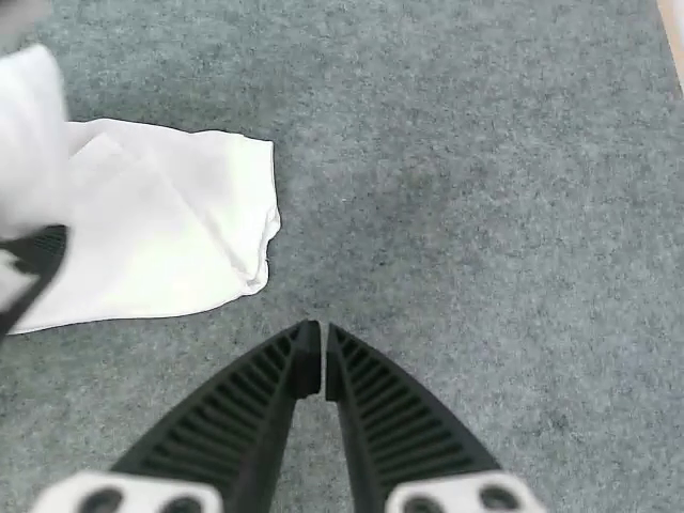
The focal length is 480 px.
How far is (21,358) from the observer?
0.912 ft

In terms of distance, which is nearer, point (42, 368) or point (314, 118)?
point (42, 368)

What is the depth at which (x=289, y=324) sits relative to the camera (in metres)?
0.32

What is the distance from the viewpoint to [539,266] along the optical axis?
0.37 metres

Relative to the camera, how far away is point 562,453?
1.135 feet

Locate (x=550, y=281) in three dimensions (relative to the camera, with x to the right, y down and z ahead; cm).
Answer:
(15.1, 1.9, 36.8)

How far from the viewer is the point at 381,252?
33.9 cm

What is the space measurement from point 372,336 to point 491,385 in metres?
0.09

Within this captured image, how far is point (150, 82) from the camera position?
1.053 feet

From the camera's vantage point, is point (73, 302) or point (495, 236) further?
point (495, 236)

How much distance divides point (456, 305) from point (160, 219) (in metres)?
0.21

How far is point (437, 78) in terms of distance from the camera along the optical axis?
37.2cm

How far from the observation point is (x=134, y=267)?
29.9cm

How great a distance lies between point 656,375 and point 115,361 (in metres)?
0.39

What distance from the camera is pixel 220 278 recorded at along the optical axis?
0.31m

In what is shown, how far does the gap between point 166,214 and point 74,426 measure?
135 millimetres

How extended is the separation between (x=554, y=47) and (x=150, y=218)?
0.35 meters

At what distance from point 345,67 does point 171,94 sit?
0.407 ft

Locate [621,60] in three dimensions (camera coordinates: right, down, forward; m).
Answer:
(0.233, -0.171, 0.418)

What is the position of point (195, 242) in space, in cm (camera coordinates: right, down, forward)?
(-10.1, -1.0, 30.9)
